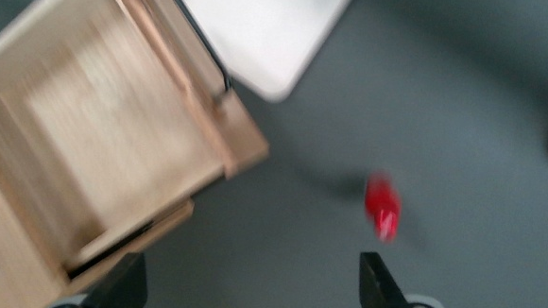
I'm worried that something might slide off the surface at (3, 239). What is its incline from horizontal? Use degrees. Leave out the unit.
2
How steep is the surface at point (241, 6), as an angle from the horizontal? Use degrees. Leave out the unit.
0
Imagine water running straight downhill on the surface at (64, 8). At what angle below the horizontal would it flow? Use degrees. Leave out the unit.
81
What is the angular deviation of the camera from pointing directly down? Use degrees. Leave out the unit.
15
